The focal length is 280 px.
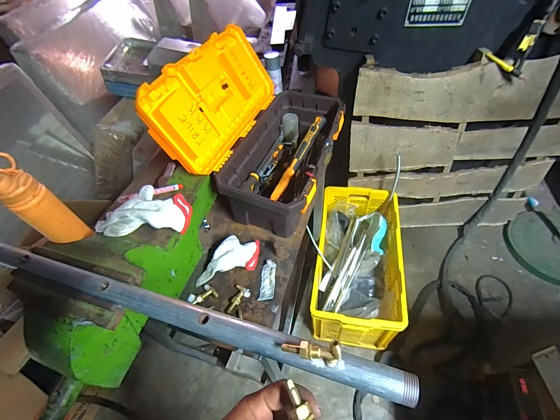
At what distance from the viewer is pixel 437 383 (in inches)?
44.64

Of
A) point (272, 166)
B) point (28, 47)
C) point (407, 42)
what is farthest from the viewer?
point (28, 47)

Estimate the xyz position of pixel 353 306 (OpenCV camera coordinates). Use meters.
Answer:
(0.306, 0.404, 1.192)

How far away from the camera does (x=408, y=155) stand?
51.01 inches

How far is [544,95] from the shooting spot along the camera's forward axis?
107.1cm

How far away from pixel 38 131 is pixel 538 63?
2388mm

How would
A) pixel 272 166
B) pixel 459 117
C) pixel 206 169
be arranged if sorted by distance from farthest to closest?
pixel 459 117 > pixel 272 166 > pixel 206 169

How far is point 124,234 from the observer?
521 mm

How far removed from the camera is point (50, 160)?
162.6cm

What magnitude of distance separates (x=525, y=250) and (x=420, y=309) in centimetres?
69.9

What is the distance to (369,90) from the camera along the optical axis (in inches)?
44.27

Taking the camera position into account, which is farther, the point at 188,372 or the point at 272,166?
the point at 188,372

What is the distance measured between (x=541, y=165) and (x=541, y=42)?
564mm

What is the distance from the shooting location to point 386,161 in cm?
131.6

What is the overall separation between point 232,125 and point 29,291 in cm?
54.2

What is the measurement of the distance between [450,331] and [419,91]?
1.04 m

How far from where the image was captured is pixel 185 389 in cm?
117.3

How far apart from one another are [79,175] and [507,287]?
96.97 inches

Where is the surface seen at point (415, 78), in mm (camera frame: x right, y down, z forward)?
(509, -494, 1071)

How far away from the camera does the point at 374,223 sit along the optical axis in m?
1.31

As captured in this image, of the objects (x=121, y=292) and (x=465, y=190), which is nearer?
(x=121, y=292)

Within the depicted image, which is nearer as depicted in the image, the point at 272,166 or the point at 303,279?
the point at 272,166

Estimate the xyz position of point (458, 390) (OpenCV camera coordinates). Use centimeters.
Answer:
(68.6, 69.5, 109.5)
